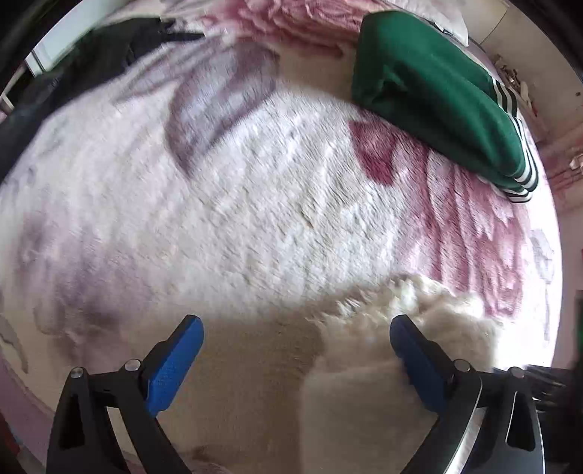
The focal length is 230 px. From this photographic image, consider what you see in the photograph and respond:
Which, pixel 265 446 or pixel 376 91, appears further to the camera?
pixel 376 91

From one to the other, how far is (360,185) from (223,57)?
0.695ft

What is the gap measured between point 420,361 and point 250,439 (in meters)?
0.147

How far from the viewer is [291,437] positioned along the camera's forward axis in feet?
0.434

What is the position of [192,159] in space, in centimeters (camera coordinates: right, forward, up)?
(-8.1, 17.0, 6.4)

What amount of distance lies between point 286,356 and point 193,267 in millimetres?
92

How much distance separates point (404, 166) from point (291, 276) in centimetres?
16.4

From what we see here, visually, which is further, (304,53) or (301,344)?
(304,53)

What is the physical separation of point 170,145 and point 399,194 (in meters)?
0.214

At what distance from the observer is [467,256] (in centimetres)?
20.8

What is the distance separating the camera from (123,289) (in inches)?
5.24

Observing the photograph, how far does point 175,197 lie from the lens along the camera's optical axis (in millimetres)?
156

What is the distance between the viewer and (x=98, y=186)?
0.479 ft

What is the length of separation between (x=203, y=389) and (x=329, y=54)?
1.249 feet

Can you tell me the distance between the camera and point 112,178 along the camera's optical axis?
15.0 cm

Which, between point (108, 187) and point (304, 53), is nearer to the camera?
point (108, 187)

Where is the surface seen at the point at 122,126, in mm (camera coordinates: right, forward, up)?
(-164, 162, 111)

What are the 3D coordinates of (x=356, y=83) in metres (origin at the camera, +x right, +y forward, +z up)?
(0.068, 0.202, 0.165)

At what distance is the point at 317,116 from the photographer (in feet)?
0.677

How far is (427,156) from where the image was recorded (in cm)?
22.8

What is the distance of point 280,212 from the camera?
17.6cm
